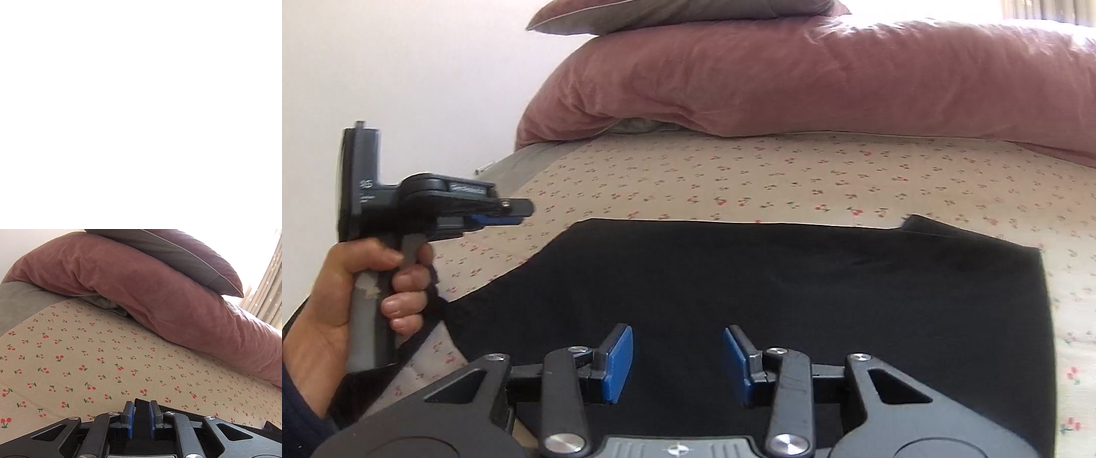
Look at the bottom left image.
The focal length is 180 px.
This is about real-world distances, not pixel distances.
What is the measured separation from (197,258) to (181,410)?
417 mm

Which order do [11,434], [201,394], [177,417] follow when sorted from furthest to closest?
1. [201,394]
2. [11,434]
3. [177,417]

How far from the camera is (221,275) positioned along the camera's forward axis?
47.7cm

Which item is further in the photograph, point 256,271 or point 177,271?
point 256,271

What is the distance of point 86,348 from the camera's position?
330mm

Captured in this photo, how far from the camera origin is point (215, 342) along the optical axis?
0.459 metres

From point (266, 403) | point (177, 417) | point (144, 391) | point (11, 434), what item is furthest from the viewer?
point (266, 403)

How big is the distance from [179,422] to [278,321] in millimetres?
2769

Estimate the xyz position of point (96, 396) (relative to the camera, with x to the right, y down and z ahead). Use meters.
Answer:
(-0.063, 0.075, 0.247)

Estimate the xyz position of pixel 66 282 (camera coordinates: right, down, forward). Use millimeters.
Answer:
(-200, -169, 446)

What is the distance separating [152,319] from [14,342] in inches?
13.04

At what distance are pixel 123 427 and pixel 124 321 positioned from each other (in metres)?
0.420

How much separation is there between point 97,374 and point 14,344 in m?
0.157

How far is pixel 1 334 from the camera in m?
0.258

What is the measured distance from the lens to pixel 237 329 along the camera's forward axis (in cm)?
46.1

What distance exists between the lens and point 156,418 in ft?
0.327

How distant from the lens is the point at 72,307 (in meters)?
0.443

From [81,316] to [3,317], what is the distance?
0.624 feet

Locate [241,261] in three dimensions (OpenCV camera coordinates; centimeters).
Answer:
(128.2, -109.9, 192.7)

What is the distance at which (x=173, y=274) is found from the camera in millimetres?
462

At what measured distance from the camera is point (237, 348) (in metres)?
0.460

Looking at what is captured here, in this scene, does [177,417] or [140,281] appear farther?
[140,281]

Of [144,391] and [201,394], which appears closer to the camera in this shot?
[144,391]
